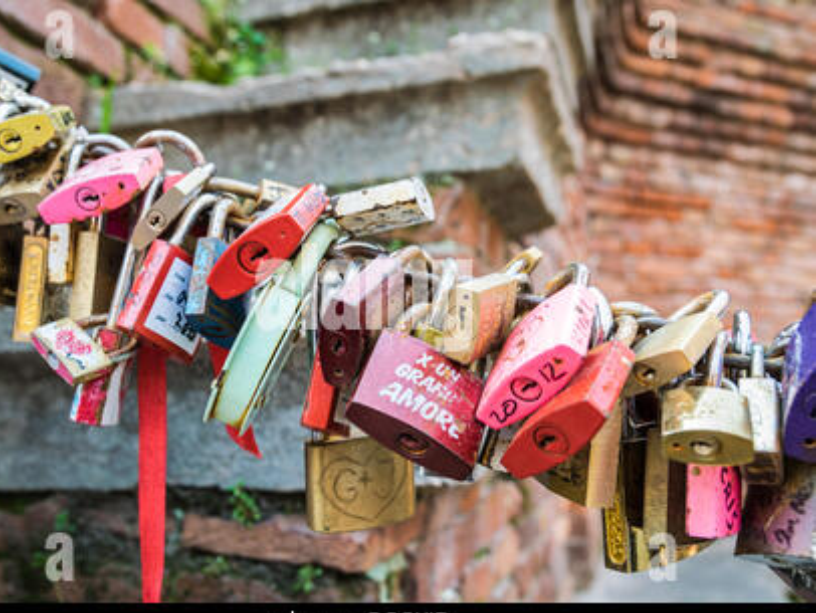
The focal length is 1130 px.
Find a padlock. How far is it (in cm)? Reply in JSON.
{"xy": [419, 398], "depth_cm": 40.5}
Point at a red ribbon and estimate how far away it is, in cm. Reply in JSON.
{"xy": [153, 469], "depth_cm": 47.9}
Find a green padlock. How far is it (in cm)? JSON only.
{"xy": [268, 334], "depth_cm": 41.6}
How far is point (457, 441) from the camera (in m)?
0.406
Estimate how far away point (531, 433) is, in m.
0.393
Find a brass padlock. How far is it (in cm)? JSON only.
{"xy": [708, 419], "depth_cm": 38.5}
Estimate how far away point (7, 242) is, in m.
0.514
